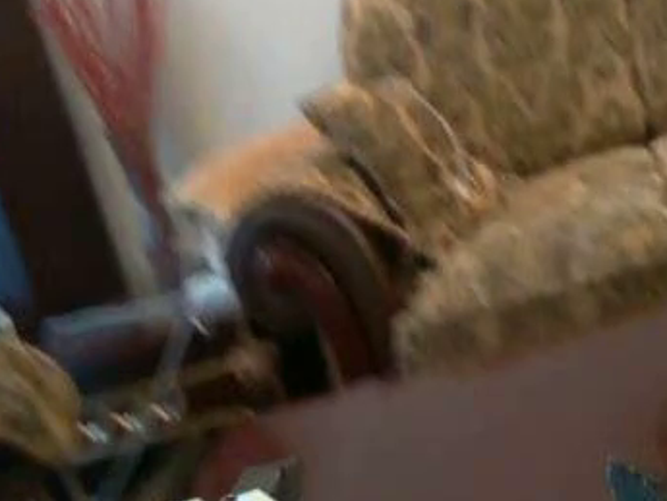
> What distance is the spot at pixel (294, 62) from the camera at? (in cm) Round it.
roughly 207cm
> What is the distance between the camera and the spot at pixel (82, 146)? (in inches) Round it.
roughly 97in
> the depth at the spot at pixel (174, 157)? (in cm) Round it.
roughly 231cm
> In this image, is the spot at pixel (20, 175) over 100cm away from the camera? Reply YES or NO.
YES
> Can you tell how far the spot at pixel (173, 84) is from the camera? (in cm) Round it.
roughly 225cm
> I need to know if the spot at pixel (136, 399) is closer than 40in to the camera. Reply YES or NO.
NO
